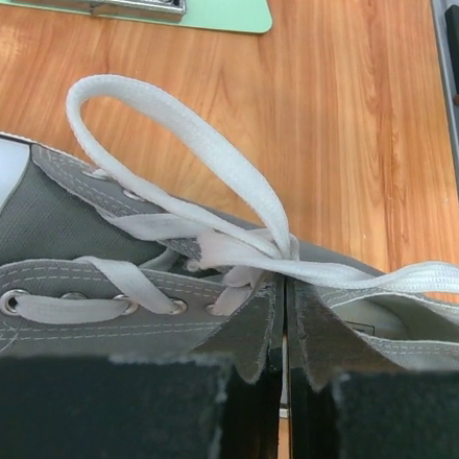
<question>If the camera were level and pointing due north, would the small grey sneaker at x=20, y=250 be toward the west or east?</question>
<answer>West</answer>
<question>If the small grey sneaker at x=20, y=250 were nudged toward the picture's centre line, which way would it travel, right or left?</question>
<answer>Right</answer>
